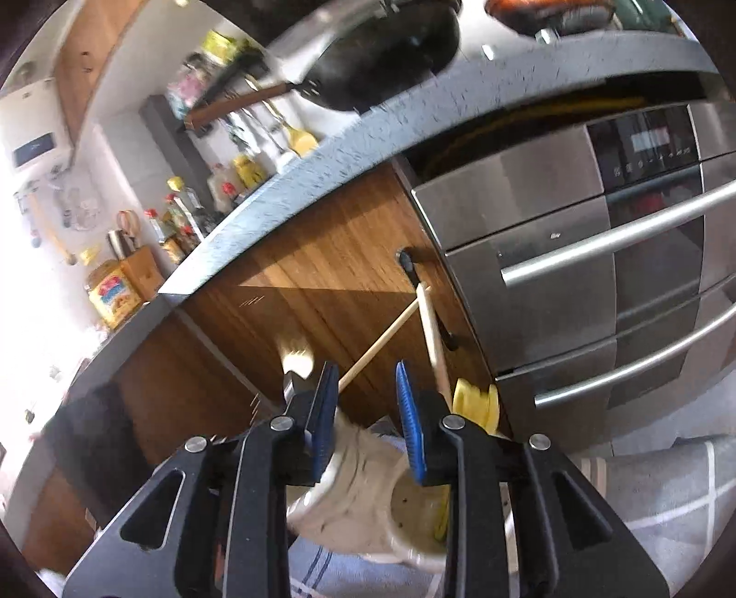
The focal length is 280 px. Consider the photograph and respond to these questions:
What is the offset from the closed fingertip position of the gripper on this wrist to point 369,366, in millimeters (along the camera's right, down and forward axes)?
(6, 63, 297)

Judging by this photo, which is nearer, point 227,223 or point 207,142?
point 227,223

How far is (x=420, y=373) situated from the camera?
0.406 m

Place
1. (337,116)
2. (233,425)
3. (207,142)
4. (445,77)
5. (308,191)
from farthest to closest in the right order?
(207,142) → (337,116) → (233,425) → (308,191) → (445,77)

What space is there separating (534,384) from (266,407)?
1.754ft

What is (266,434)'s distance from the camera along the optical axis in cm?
7.2

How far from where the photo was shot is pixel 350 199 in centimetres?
28.1

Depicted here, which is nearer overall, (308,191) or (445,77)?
(445,77)

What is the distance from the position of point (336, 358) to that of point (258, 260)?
18.9 cm

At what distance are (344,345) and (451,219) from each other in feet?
0.777

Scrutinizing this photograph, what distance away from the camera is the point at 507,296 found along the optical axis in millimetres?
299

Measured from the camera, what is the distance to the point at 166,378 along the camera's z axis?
0.406 metres

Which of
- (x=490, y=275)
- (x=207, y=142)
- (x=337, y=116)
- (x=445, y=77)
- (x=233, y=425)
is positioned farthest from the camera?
(x=207, y=142)

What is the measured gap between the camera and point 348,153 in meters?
0.226

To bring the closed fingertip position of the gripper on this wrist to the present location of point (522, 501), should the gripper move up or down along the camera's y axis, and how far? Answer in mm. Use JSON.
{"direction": "down", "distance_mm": 17}

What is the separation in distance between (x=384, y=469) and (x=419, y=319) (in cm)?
22.8

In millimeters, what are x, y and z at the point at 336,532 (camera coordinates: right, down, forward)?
(-15, 129, 118)

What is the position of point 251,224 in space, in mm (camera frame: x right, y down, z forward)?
(-127, -87, 293)

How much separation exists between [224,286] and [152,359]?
7.94 inches

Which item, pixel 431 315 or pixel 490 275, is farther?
pixel 490 275

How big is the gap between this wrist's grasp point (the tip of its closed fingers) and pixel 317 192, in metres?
0.195

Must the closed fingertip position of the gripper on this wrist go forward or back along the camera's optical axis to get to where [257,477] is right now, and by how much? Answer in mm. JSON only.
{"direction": "back", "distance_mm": 74}

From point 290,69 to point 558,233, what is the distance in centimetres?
86.3

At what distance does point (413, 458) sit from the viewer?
0.076m

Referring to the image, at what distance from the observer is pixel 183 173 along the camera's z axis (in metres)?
0.813

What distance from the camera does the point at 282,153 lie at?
78.0 cm

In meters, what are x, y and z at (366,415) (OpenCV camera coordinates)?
(0.005, 0.219, 0.518)
